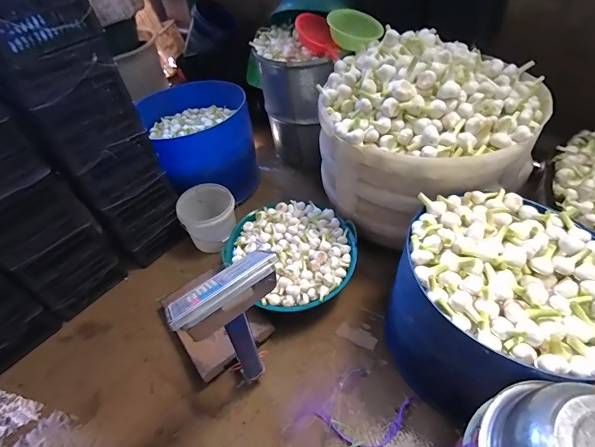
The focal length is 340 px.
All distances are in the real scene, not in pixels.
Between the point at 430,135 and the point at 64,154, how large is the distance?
1273 millimetres

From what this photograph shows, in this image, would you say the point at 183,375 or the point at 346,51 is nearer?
the point at 183,375

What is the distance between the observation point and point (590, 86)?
142.2 centimetres

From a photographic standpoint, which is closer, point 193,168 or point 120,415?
point 120,415

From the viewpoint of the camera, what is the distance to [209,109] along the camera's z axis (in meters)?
2.08

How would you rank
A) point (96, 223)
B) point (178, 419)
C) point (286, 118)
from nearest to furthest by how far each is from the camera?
point (178, 419) < point (96, 223) < point (286, 118)

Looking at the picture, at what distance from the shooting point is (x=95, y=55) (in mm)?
1147

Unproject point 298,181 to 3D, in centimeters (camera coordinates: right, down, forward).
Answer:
(0.9, -25.4, 205.2)

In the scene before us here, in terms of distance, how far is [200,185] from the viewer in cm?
167.9

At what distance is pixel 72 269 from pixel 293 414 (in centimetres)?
107.8

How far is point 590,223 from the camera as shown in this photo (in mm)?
1118

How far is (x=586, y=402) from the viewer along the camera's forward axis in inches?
24.06

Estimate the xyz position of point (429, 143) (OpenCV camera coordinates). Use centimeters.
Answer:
(42.8, -25.8, 109.5)

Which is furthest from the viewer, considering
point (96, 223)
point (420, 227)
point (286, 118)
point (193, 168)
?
point (286, 118)

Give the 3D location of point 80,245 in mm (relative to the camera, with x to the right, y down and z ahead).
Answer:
(-905, 92, 1413)

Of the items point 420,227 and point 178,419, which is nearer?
point 420,227

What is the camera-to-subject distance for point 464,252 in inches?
37.28

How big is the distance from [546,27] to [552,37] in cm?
5.2

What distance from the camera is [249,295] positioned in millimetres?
700

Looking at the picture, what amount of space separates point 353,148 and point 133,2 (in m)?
2.08

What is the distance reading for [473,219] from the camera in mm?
1020

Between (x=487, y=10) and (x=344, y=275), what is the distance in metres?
1.23

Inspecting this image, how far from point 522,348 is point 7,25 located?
160.0 centimetres
